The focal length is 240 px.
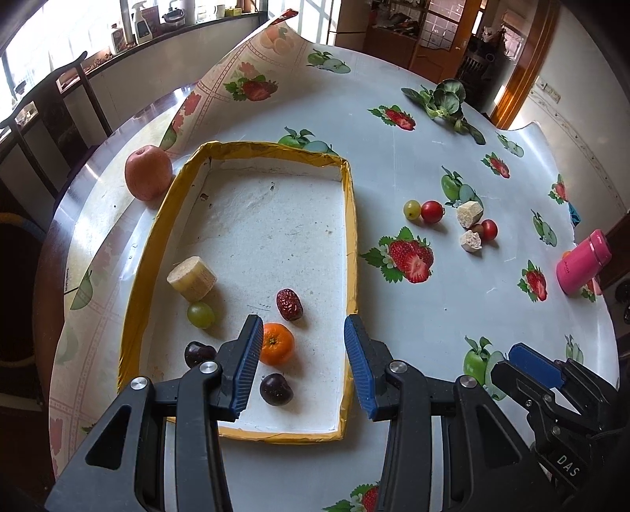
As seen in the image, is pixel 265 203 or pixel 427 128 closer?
pixel 265 203

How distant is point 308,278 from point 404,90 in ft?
1.492

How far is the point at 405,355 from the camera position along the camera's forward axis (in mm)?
210

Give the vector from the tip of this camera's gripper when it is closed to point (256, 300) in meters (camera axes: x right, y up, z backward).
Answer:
(-0.044, -0.005, -0.095)

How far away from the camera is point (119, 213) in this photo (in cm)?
30.3

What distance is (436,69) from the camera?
147.9cm

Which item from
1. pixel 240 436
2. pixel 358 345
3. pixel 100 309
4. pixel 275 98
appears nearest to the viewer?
pixel 358 345

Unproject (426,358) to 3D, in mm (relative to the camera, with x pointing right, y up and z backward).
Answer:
(124, -100, -208)

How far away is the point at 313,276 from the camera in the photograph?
9.50 inches

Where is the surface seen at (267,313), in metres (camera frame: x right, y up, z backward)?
(-0.033, -0.051, -0.221)

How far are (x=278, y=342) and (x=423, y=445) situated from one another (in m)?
0.149

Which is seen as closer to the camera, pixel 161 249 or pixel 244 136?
pixel 161 249

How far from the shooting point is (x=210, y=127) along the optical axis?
12.82 inches

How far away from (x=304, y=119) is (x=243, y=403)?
37.6 cm

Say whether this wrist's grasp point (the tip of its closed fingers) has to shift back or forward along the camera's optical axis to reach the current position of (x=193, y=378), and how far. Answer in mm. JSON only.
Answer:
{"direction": "back", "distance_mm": 61}

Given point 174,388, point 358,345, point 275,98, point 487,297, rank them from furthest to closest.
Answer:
point 275,98, point 487,297, point 358,345, point 174,388

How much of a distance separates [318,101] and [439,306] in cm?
36.0

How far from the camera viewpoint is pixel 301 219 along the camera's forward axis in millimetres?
273

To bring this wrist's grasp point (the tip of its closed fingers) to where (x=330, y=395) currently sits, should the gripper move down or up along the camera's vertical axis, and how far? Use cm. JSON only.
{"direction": "down", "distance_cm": 8.5}

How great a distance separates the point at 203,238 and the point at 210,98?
0.254 metres

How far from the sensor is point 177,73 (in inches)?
34.87

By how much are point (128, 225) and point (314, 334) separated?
0.268 m

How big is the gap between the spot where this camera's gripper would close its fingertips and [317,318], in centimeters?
9.4

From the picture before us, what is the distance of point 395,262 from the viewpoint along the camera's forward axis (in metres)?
0.261

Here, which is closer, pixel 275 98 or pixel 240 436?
pixel 240 436

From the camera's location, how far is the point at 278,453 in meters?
0.160

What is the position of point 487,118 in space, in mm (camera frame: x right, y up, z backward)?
(511, 388, -442)
